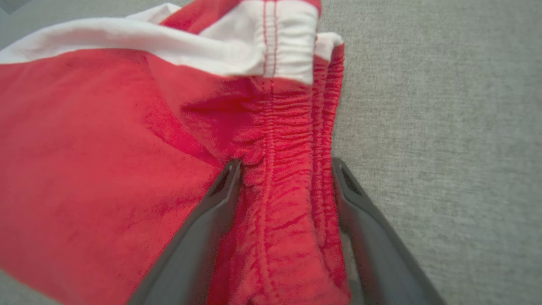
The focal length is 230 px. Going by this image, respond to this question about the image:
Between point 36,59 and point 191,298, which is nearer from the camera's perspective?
point 191,298

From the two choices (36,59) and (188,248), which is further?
(36,59)

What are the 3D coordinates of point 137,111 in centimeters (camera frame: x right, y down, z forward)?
(-7.3, -2.2, 12.4)

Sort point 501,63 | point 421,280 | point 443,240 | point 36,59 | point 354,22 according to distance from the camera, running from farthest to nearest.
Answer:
point 36,59 → point 354,22 → point 501,63 → point 443,240 → point 421,280

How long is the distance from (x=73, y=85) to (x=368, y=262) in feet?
0.61

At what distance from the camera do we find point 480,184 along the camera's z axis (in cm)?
8.1

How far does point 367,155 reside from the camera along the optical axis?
0.313 ft

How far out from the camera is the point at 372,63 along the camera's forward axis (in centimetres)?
11.5

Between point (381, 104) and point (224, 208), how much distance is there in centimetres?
8.3

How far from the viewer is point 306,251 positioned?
0.249 ft

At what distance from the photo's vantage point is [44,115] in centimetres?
13.9

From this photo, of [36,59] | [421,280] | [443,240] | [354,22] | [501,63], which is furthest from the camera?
[36,59]

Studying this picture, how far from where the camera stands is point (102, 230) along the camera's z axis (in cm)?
10.3

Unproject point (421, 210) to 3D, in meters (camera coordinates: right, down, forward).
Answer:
(0.056, 0.021, 0.083)

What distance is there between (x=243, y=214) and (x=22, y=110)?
171 millimetres

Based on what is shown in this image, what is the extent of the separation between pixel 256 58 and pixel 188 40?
0.130 ft

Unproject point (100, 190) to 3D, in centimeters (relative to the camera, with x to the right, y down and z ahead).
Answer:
(-8.3, 1.9, 11.1)

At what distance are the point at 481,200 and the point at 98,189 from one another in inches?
6.47

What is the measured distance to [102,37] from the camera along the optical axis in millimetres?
134

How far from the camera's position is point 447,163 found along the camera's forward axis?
8.7cm

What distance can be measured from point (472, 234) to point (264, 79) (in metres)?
0.09

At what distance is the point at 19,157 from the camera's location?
132 mm
